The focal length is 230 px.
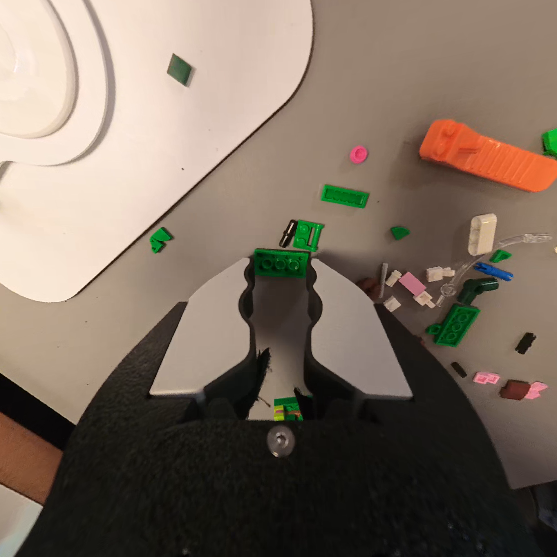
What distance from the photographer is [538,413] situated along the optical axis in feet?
0.67

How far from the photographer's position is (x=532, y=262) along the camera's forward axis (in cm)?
14.4

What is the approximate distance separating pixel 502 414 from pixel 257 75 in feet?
1.02

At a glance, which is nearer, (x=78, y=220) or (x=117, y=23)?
(x=117, y=23)

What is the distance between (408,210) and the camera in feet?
0.43

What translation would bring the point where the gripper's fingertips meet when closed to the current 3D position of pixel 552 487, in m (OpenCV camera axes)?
(0.405, 0.317, 0.201)

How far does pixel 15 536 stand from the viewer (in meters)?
0.21

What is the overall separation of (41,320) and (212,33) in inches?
8.01

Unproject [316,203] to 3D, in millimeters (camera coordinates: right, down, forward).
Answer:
(21, -42, 130)

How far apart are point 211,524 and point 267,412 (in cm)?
18.4

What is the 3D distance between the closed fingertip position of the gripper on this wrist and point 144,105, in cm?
10.1

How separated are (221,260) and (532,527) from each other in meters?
0.60

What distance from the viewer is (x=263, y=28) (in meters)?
0.10

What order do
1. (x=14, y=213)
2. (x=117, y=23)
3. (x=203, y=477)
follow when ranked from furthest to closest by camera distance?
(x=14, y=213)
(x=117, y=23)
(x=203, y=477)

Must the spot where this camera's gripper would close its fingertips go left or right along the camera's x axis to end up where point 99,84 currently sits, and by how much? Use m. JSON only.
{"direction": "left", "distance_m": 0.078}

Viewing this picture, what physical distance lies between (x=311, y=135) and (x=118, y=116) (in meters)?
0.09

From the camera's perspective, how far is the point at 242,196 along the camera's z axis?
0.423 ft

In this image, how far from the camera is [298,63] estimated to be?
0.10 meters

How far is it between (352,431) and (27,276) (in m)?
0.20

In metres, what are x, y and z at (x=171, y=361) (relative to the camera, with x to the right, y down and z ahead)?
(-0.032, 0.025, 0.070)

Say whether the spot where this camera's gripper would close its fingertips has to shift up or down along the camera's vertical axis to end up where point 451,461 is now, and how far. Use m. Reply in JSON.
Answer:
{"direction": "down", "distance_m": 0.048}

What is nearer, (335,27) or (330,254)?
(335,27)

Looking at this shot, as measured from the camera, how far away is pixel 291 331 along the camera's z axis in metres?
0.17

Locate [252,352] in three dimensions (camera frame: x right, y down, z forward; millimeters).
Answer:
(-8, 23, 74)

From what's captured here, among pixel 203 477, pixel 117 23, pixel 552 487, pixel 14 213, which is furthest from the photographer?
pixel 552 487

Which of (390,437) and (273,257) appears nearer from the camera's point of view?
(390,437)

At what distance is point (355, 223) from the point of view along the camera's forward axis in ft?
0.44
